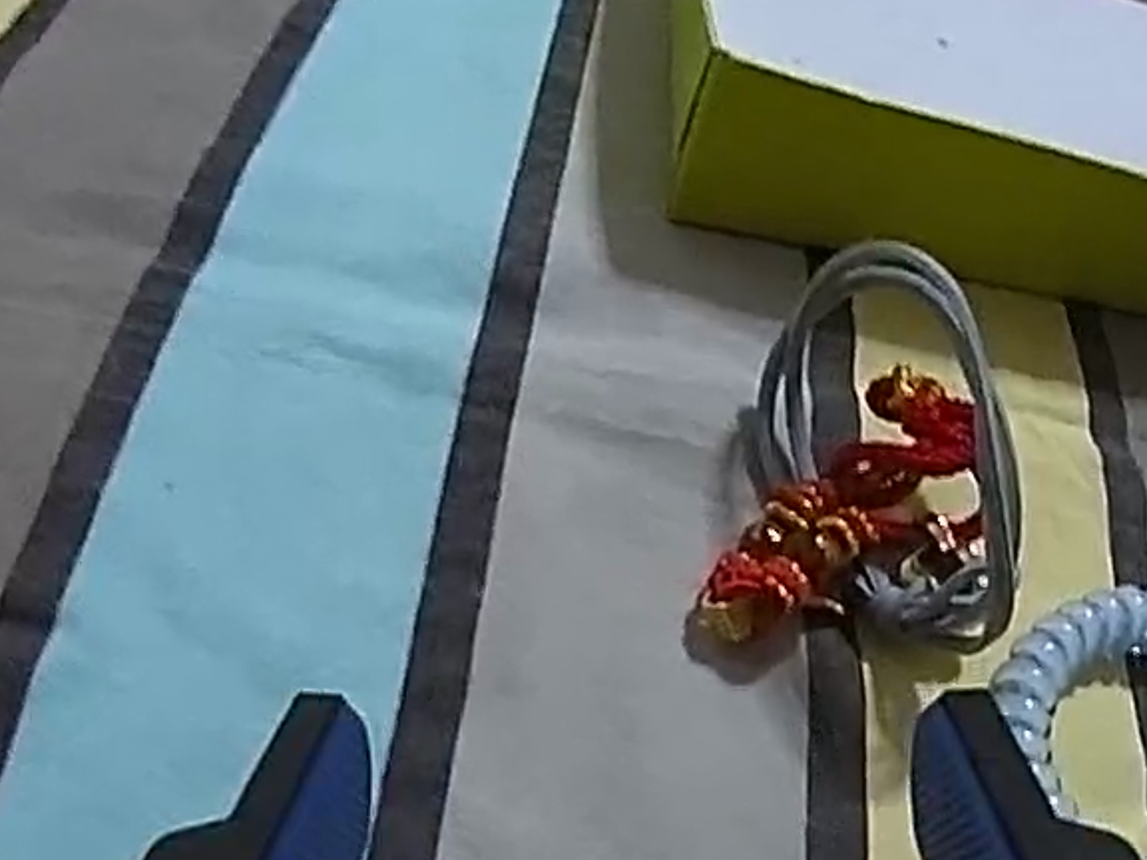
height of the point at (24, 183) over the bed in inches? approximately 0.0 inches
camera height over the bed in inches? approximately 5.2 inches
